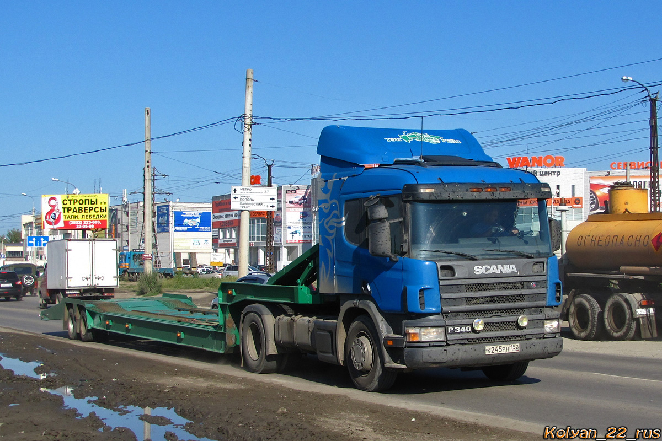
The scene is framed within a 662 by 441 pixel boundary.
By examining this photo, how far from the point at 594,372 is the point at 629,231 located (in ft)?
19.4

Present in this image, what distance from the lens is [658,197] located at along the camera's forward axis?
31.7m

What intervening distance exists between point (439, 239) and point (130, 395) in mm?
4403

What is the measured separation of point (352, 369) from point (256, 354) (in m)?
2.65

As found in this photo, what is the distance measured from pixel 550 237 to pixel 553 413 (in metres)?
2.34

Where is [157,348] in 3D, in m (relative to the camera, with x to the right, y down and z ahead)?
(-3.76, 2.77, 14.93)

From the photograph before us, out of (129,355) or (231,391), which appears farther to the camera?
(129,355)

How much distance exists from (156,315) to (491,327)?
27.6 ft

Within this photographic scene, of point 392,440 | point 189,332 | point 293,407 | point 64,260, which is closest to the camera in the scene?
point 392,440

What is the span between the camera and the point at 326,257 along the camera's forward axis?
32.1 feet

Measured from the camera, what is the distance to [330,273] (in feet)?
31.5

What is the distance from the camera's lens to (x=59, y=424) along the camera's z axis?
7.34 meters

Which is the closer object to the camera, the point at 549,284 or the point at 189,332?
the point at 549,284

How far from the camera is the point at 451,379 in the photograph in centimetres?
1006

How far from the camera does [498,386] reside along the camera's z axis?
9.36 metres

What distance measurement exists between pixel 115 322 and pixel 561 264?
10.9 m

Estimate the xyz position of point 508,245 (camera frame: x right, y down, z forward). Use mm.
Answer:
(2178, 300, 8422)

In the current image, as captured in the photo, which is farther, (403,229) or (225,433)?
(403,229)

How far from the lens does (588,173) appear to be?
66.3 meters

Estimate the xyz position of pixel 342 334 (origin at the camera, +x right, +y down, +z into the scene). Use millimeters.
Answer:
(151, 1532, 9211)

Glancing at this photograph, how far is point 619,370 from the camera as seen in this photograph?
10938 mm

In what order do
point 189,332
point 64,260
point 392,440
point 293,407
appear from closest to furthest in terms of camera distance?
point 392,440 < point 293,407 < point 189,332 < point 64,260

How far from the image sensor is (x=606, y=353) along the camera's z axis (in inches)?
535
